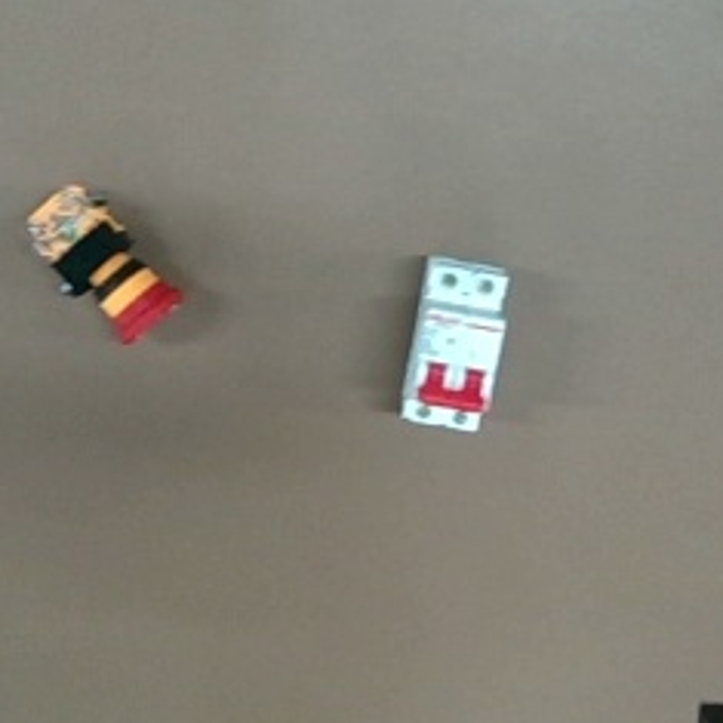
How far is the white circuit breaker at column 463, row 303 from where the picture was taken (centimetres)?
55.3 centimeters
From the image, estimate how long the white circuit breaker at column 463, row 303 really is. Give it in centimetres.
7.7 centimeters
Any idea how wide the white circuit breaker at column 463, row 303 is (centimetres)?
4.0 centimeters
